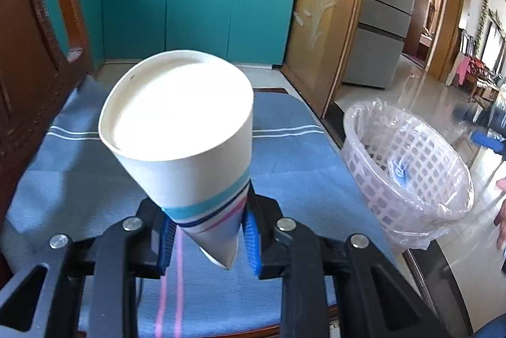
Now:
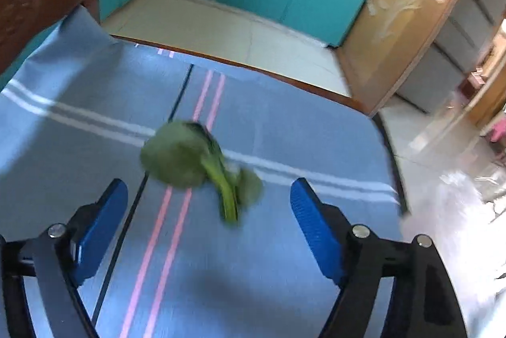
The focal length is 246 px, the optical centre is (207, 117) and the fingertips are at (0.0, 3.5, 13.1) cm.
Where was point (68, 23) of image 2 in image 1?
[82, 86]
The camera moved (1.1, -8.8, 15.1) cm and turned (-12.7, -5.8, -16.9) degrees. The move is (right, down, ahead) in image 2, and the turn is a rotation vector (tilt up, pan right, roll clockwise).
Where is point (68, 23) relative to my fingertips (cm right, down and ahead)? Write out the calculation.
In image 1: (82, 86)
Lens distortion: too large to triangulate
Depth by eye: about 21.8 cm
Right of the camera: about -14.9 cm
Down from the camera: about -10.1 cm
Offset = (right, down, depth) - fingertips = (-14.9, -10.1, 21.8) - (0.0, 3.5, 13.1) = (-14.9, -13.6, 8.7) cm
Would the fingertips close on that exact spot? no
